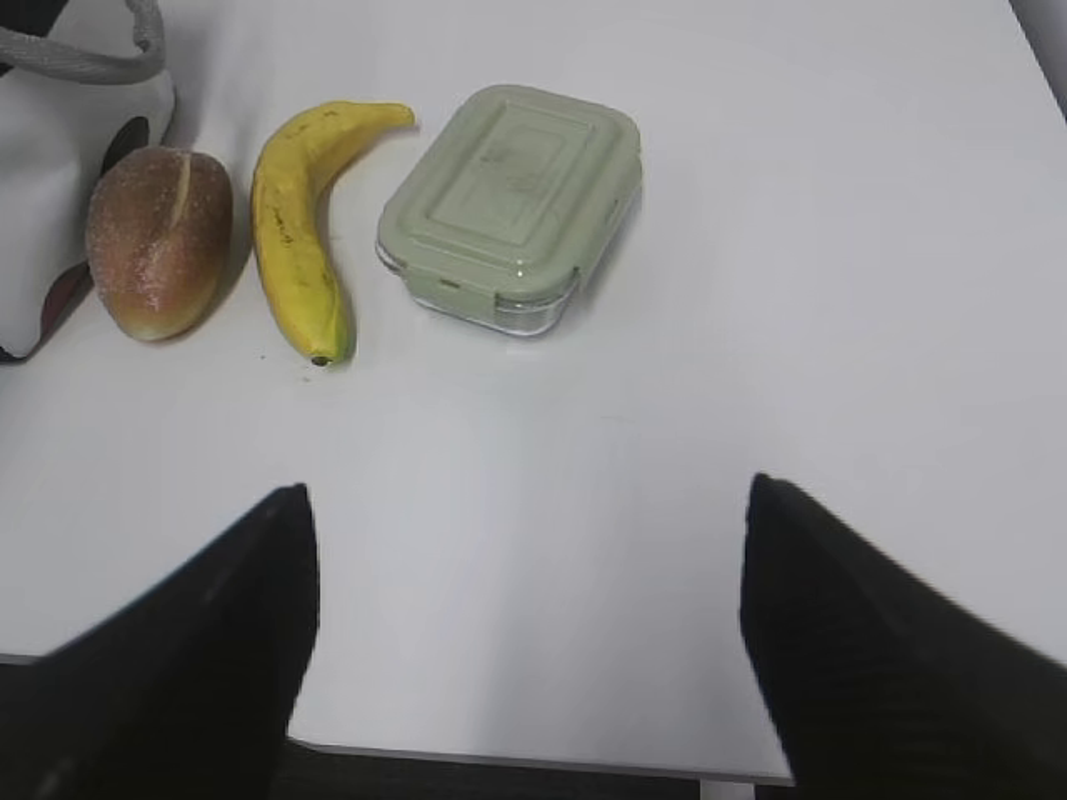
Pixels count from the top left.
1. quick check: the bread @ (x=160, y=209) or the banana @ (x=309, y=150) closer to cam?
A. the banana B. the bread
B
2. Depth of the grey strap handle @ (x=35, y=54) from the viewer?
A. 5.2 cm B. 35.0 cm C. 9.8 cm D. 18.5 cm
B
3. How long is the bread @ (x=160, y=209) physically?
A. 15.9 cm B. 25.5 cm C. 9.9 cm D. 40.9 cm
C
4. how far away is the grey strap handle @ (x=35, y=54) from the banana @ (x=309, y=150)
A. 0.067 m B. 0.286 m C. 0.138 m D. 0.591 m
C
